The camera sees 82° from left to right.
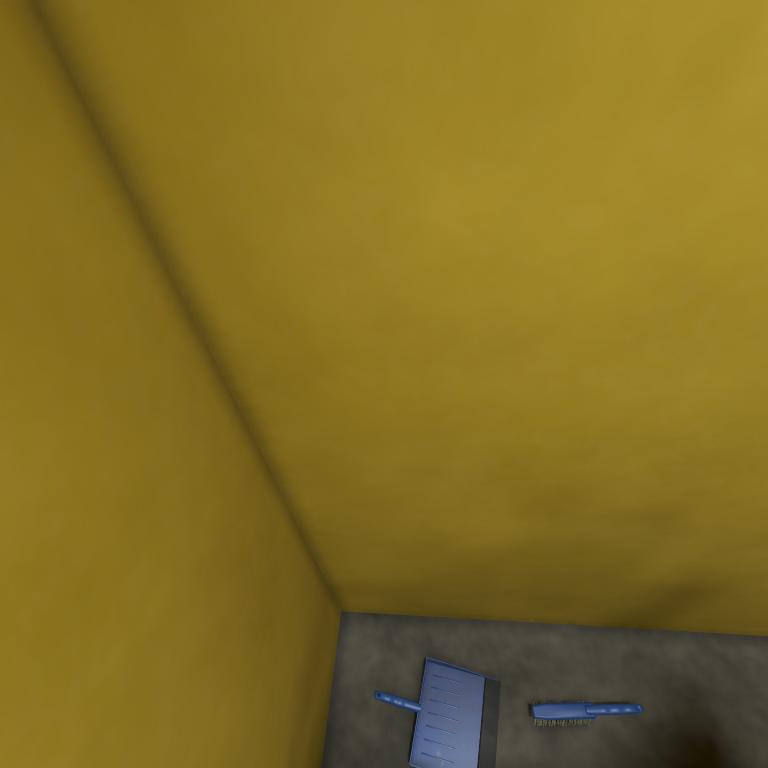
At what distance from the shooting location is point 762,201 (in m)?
0.392

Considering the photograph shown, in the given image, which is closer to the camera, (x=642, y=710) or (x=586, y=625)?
(x=642, y=710)

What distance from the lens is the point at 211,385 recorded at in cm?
58.7

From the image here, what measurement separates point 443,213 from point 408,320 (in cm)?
13.6

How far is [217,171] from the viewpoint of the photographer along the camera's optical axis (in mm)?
408

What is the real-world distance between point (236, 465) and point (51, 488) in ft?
1.072

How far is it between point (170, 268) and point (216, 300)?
0.190ft

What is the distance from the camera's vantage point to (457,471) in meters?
0.757

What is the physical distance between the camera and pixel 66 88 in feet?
1.162

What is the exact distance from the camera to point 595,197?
0.400 m

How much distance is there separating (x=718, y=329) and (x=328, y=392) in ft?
1.577

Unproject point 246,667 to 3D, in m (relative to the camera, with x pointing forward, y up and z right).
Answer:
(0.699, -0.450, -0.218)

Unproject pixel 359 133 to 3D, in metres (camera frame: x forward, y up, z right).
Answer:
(0.375, 0.213, -0.021)

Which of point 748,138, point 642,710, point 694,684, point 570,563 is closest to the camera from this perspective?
point 748,138

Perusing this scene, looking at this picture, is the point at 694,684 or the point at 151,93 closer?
the point at 151,93

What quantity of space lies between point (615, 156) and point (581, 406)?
1.099ft

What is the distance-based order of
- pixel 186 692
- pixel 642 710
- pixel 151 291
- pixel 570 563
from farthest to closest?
pixel 642 710 → pixel 570 563 → pixel 186 692 → pixel 151 291

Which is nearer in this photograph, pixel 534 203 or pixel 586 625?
pixel 534 203

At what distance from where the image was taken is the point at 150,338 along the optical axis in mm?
460

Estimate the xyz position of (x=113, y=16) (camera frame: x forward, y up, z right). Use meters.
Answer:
(0.329, 0.274, -0.202)

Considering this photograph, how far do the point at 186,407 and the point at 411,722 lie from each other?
118.6 cm

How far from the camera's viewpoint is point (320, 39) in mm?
330

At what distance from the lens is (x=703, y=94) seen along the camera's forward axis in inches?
13.27
